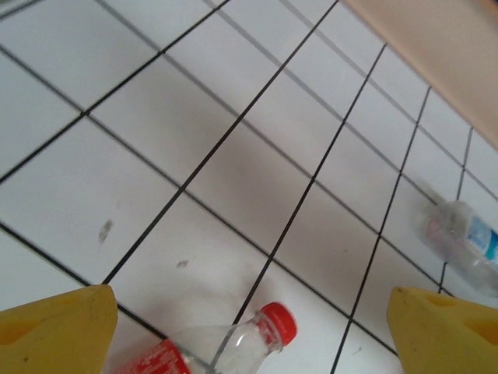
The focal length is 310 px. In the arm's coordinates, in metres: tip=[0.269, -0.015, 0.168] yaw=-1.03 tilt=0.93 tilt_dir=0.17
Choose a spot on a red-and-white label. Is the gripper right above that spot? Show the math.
Red-and-white label: at (163, 358)
Where the gripper would land: (156, 307)
Error right in the picture: about -0.002 m
Error up in the picture: about -0.028 m
Picture right, in the arm's axes = (cos(yaw), sin(yaw)) = (cos(-1.03), sin(-1.03)) = (0.515, -0.857)
Picture up, in the arm's axes = (-sin(yaw), cos(yaw)) = (0.857, 0.515)
Move = error right * picture right + error up * picture up = -0.002 * (0.515, -0.857) + (-0.028) * (0.857, 0.515) = (-0.025, -0.013) m
New position = tip + move = (0.269, -0.015) + (-0.025, -0.013) = (0.244, -0.028) m
Length of the move = sqrt((-0.025)^2 + (-0.013)^2) = 0.028 m
Lined up (within 0.02 m)? 0.028 >= 0.02, so no
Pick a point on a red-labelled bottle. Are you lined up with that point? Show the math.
Red-labelled bottle: at (215, 350)
Where the gripper would land: (156, 307)
Error right in the picture: about 0.046 m
Error up in the picture: about -0.030 m
Picture right, in the arm's axes = (cos(yaw), sin(yaw)) = (cos(-1.03), sin(-1.03)) = (0.515, -0.857)
Picture up, in the arm's axes = (-sin(yaw), cos(yaw)) = (0.857, 0.515)
Move = error right * picture right + error up * picture up = 0.046 * (0.515, -0.857) + (-0.030) * (0.857, 0.515) = (-0.002, -0.055) m
New position = tip + move = (0.269, -0.015) + (-0.002, -0.055) = (0.267, -0.070) m
Length of the move = sqrt((-0.002)^2 + (-0.055)^2) = 0.055 m
Lined up (within 0.02 m)? 0.055 >= 0.02, so no
